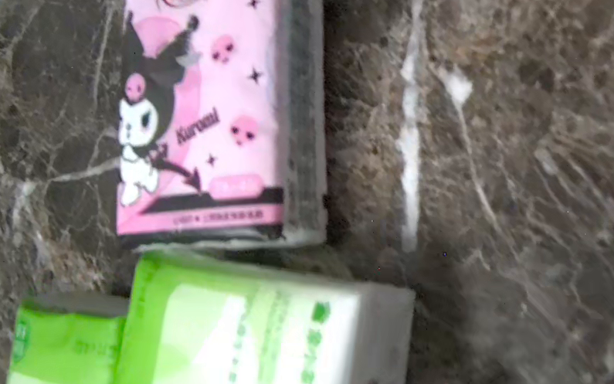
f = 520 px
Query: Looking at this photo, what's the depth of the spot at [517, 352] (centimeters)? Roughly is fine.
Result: 11 cm
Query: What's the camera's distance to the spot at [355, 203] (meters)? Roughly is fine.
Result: 0.15 m
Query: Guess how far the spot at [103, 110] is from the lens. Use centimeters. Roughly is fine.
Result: 23 cm
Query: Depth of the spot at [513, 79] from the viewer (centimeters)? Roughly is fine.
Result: 12 cm
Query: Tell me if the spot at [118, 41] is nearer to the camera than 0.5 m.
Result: yes
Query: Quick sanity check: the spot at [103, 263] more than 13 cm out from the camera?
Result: yes
